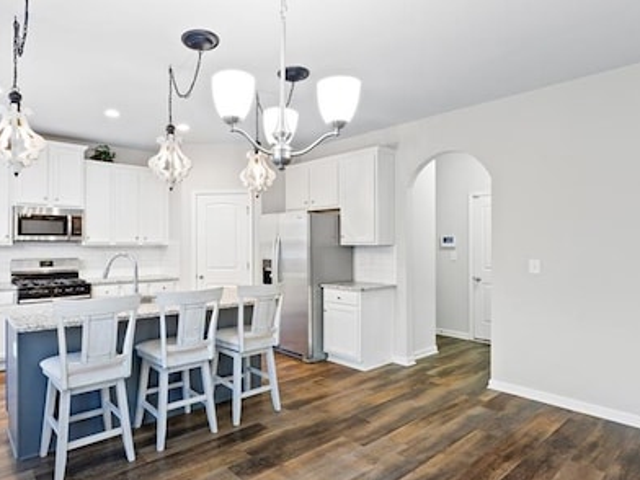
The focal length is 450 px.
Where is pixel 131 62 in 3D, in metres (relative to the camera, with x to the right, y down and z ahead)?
(-1.36, -1.27, 3.06)

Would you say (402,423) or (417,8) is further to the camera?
(402,423)

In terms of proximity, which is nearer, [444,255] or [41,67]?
[41,67]

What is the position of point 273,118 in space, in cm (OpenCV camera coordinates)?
(-24, -60, 222)

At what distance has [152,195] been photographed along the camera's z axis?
5617 mm

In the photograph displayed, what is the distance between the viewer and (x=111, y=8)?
7.72ft

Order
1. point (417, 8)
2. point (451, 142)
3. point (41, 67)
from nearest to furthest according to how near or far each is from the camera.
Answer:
point (417, 8) < point (41, 67) < point (451, 142)

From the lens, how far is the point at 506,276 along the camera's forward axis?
4292mm

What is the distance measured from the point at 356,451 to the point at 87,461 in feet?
5.51

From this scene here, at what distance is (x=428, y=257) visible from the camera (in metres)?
5.57

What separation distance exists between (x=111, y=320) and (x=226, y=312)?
1.37 meters

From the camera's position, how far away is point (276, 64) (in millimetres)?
3197

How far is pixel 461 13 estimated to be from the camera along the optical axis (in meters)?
2.68

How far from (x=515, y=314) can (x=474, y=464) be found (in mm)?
1732

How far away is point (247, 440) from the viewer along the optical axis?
9.86 feet

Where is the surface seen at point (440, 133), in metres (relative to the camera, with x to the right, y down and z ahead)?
(1.16, -1.07, 4.74)

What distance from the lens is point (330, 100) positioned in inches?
82.4

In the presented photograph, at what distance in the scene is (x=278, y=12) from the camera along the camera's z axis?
2.51 metres

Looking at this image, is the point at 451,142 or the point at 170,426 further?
the point at 451,142

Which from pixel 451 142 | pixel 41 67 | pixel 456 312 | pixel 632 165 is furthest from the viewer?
pixel 456 312

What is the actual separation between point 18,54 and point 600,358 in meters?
4.68

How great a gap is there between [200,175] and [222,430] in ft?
11.4

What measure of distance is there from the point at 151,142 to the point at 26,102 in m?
1.73
